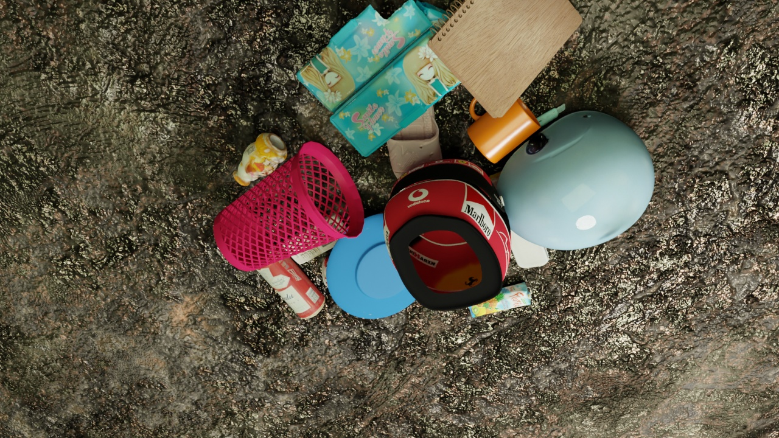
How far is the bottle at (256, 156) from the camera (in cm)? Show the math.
Opposite edges: (236, 181), (280, 138)
Actual size: about 11.3 cm
Apparent size = sqrt((280 - 236)^2 + (181 - 138)^2) = 62 px
Focal length: about 560 px
Depth = focal length * actual size / apparent size = 560 * 11.3 / 62 = 102.1 cm
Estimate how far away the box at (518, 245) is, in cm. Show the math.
Opposite edges: (490, 175), (544, 265)
Actual size: about 19.7 cm
Apparent size = sqrt((544 - 490)^2 + (265 - 175)^2) = 105 px
Depth = focal length * actual size / apparent size = 560 * 19.7 / 105 = 105.1 cm
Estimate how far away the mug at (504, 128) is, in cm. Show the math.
Opposite edges: (472, 141), (522, 100)
Actual size: about 10.9 cm
Apparent size = sqrt((522 - 472)^2 + (141 - 100)^2) = 65 px
Depth = focal length * actual size / apparent size = 560 * 10.9 / 65 = 93.9 cm
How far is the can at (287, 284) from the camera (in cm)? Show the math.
Opposite edges: (273, 263), (318, 313)
Actual size: about 13.8 cm
Apparent size = sqrt((318 - 273)^2 + (313 - 263)^2) = 67 px
Depth = focal length * actual size / apparent size = 560 * 13.8 / 67 = 115.3 cm
